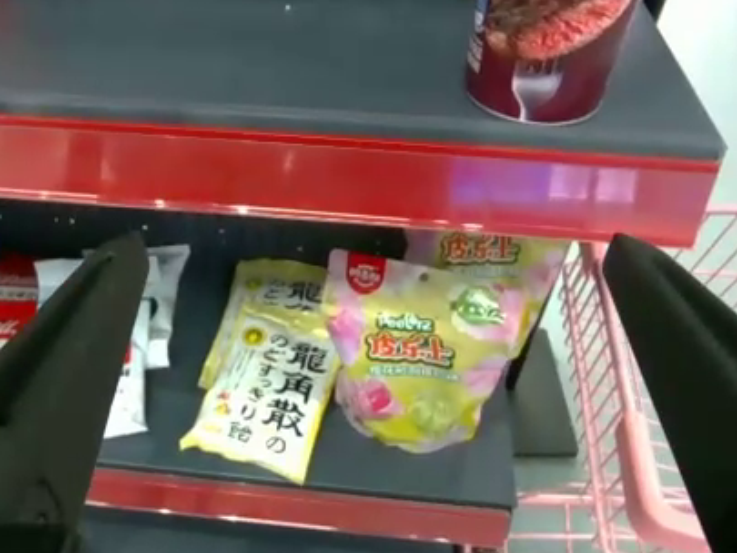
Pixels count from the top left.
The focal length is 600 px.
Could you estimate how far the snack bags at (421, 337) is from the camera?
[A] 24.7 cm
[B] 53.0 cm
B

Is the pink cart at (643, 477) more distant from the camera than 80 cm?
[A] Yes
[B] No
B

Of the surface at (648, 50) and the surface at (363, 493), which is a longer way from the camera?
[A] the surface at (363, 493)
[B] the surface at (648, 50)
A

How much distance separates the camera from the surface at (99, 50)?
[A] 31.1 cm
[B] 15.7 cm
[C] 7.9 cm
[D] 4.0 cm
A

